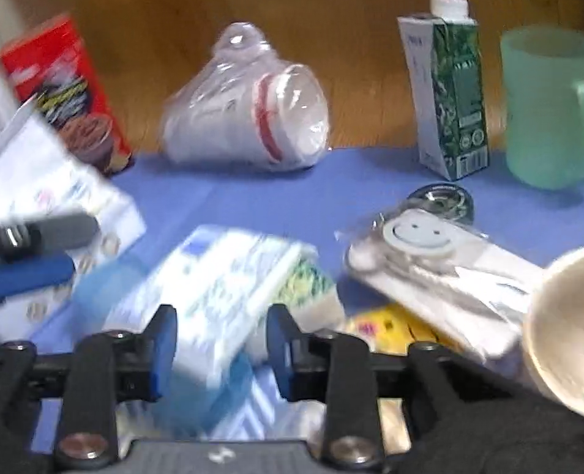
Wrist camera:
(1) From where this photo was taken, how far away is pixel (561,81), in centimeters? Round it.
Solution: 24
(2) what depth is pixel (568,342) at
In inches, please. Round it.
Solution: 5
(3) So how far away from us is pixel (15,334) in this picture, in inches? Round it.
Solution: 11
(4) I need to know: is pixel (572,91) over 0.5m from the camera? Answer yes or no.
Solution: no
